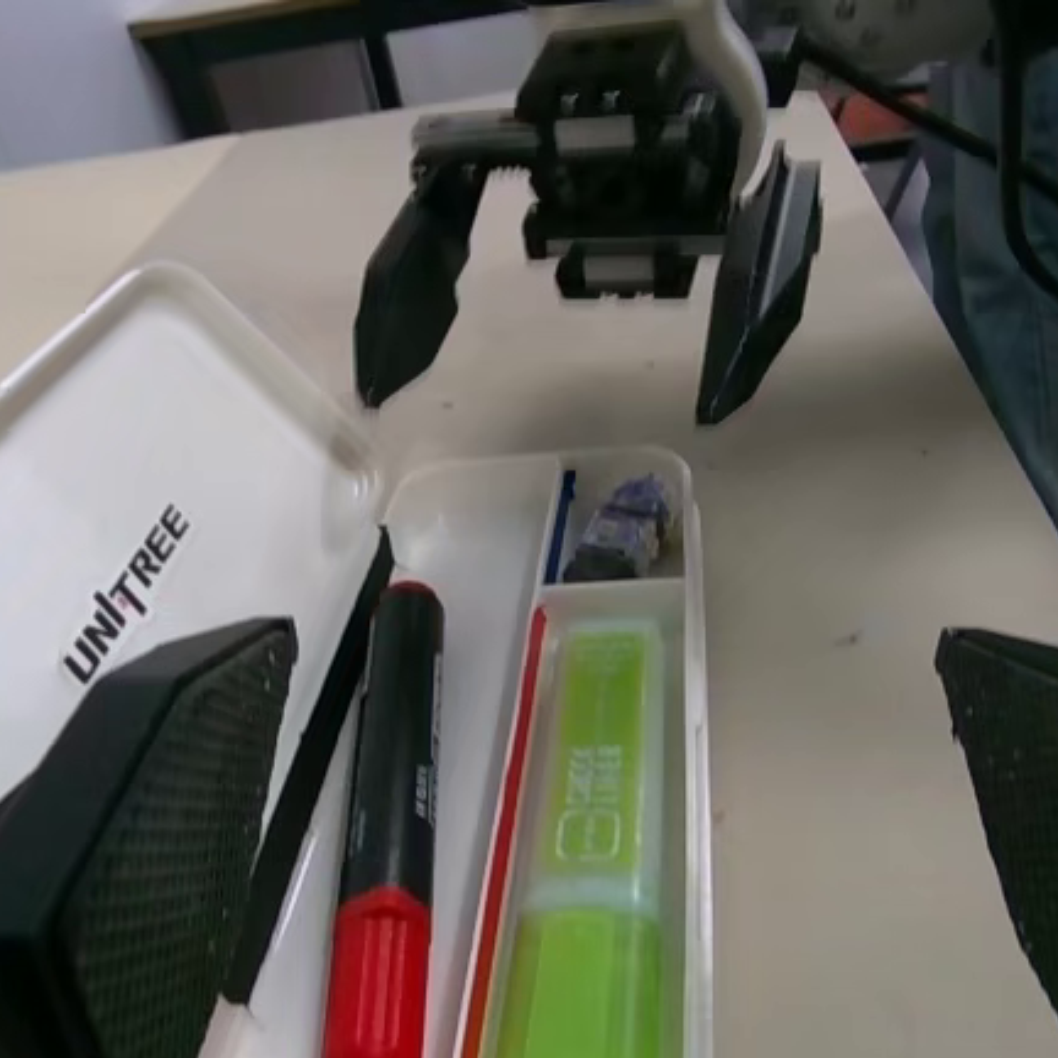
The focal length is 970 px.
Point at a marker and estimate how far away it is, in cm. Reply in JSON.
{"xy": [373, 1034], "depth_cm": 16.5}
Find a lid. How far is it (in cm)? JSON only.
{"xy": [155, 488], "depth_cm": 21.5}
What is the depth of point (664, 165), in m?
0.22
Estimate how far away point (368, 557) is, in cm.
26.9
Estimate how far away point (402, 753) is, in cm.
20.8
